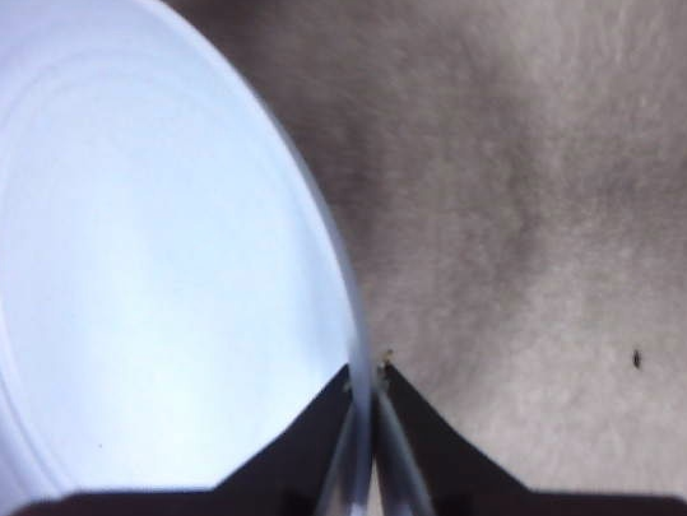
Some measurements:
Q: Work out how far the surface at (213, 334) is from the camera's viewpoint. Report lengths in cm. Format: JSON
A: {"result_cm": 17.6}
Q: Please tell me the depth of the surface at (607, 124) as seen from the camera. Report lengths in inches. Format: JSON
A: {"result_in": 7.0}
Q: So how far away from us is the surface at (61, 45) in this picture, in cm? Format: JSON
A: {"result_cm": 16.5}
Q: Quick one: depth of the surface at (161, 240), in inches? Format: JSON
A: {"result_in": 7.0}
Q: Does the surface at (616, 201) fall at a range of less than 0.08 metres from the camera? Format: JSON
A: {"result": false}
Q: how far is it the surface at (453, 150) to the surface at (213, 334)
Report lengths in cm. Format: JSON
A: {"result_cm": 9.9}
